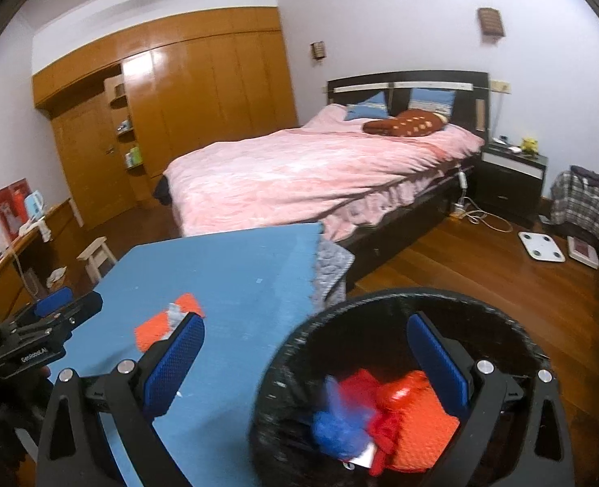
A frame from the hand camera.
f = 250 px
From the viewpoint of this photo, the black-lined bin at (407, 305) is 31.9 centimetres away.
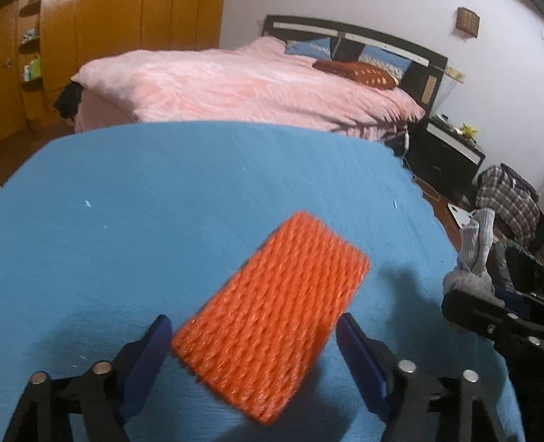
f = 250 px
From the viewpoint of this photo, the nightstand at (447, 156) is 139.7 centimetres away.
